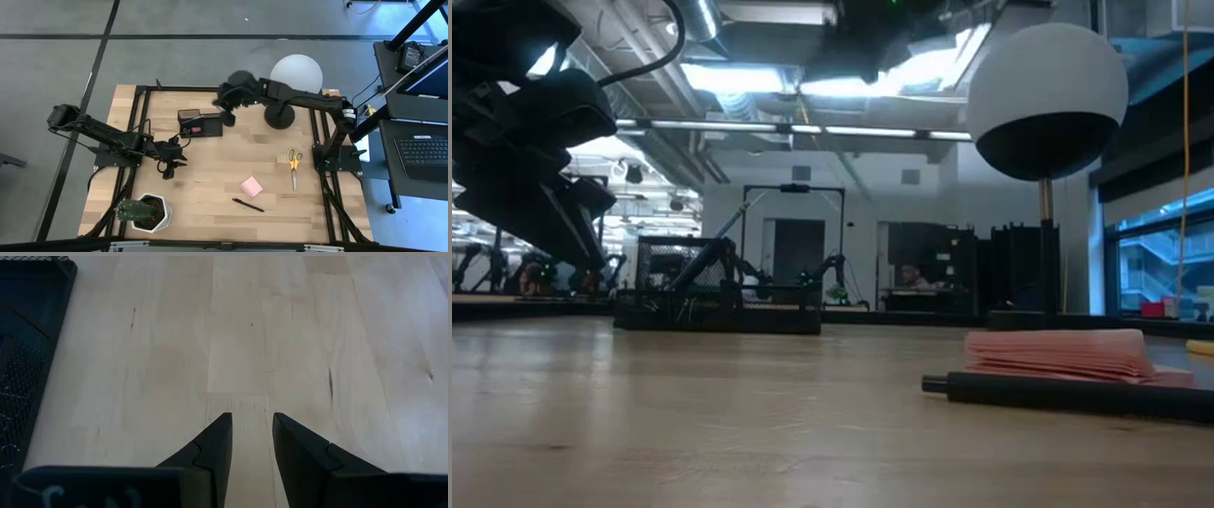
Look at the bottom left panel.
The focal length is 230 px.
> Let me know the depth of the organizer at [28, 361]. Measure in centimeters.
Measured from the camera, the organizer at [28, 361] is 15.1 cm away.
> Report the depth value at point [29, 451]. Measure in centimeters.
Relative to the camera, point [29, 451] sits at a depth of 14.6 cm.
> Looking at this photo, what's the depth of point [138, 358], in centimeters?
Relative to the camera, point [138, 358] sits at a depth of 17.9 cm.
